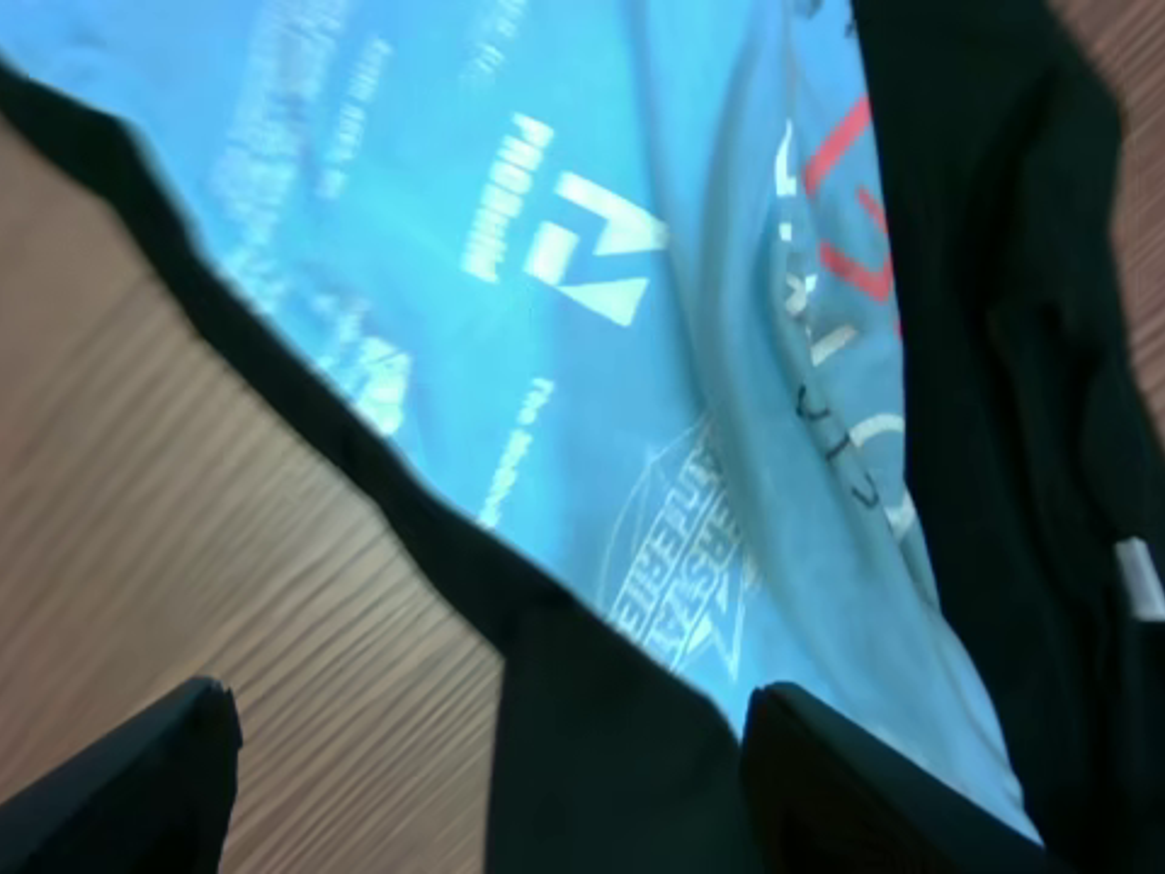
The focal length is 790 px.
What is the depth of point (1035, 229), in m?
0.253
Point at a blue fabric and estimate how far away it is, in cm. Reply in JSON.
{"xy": [530, 197], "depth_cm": 26.7}
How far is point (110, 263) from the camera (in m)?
0.310
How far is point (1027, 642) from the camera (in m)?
0.266
